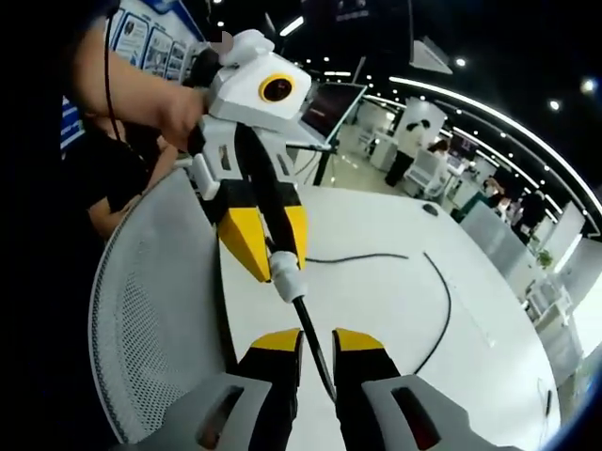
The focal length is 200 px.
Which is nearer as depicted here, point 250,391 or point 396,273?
point 250,391

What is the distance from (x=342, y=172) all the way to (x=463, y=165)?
229.0 cm

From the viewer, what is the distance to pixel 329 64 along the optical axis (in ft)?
12.78

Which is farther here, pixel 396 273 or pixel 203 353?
pixel 396 273

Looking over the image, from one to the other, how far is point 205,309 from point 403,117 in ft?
20.80

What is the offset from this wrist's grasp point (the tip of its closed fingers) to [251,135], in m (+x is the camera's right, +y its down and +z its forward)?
(-0.054, -0.146, 0.026)

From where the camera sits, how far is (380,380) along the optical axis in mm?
52

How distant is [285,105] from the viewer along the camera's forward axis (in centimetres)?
13.9

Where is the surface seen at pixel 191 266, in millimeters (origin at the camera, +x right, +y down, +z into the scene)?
(-187, 52, 271)

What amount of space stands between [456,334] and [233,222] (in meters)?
0.53

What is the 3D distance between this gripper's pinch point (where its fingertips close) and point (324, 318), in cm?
20.8

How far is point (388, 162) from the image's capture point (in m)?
3.77

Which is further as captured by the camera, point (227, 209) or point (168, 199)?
point (168, 199)

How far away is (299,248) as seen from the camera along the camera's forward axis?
5.34 inches

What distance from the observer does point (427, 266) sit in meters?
0.52

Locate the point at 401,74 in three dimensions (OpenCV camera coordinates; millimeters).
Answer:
(2409, -4218, 3580)

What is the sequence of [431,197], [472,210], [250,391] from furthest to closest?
[431,197], [472,210], [250,391]

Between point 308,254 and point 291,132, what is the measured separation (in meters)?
0.47

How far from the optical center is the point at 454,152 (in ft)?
8.73

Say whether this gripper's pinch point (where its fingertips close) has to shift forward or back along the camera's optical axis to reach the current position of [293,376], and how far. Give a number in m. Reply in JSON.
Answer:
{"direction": "back", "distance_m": 0.067}

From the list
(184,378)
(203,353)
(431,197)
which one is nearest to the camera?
(184,378)

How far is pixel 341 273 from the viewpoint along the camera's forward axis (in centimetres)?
40.7

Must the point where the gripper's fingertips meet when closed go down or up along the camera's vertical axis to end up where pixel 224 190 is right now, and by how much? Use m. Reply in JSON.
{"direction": "up", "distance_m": 0.089}

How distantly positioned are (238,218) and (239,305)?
0.23 m

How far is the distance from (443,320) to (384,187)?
319.3cm

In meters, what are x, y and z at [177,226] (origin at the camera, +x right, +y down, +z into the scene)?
(-0.202, -0.010, 0.255)

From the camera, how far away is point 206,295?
281 mm
